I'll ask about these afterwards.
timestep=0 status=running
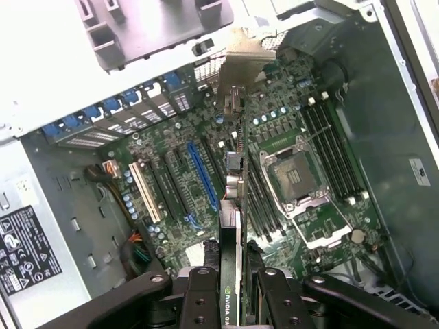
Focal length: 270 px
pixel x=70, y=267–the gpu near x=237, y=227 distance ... 17 cm.
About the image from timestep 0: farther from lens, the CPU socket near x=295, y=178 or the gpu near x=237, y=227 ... The CPU socket.
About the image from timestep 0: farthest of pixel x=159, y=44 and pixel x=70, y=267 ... Pixel x=159, y=44.
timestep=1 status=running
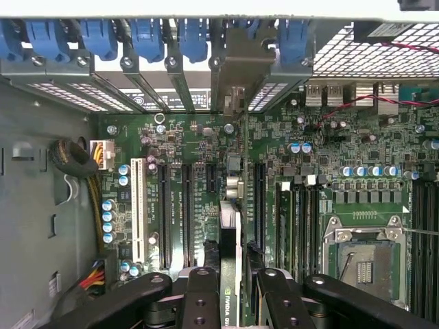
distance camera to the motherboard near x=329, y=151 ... 24 cm.
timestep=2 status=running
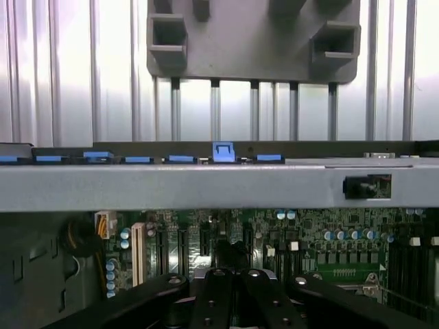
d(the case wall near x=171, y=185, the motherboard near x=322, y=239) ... 21 cm.
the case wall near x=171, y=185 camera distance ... 10 cm.
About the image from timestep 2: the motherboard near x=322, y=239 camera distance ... 26 cm.
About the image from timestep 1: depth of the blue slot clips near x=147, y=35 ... 11 cm.
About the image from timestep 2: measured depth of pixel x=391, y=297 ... 26 cm.
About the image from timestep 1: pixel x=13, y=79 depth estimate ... 13 cm.
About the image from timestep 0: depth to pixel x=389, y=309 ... 8 cm.
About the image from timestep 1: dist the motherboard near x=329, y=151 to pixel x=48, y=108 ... 22 cm.
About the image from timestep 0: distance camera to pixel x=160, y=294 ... 9 cm.
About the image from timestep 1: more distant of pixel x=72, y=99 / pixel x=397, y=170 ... Pixel x=397, y=170.
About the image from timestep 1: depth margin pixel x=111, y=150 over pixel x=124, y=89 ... 7 cm.
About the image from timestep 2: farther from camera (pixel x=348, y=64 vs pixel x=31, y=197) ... Pixel x=348, y=64.
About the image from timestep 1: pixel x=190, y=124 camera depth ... 23 cm.
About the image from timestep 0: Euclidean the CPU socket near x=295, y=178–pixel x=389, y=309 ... 30 cm.
